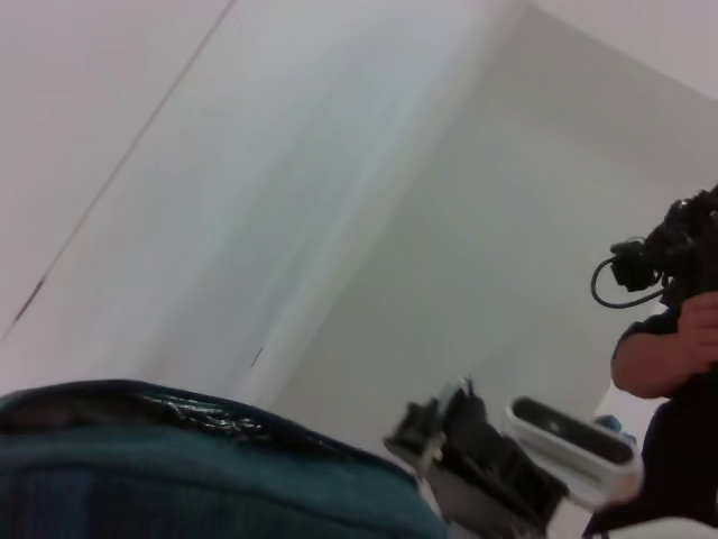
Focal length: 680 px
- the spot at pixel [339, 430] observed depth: 1.471m.
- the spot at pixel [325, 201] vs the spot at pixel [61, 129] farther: The spot at pixel [325, 201].
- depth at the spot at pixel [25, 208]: 0.523m.
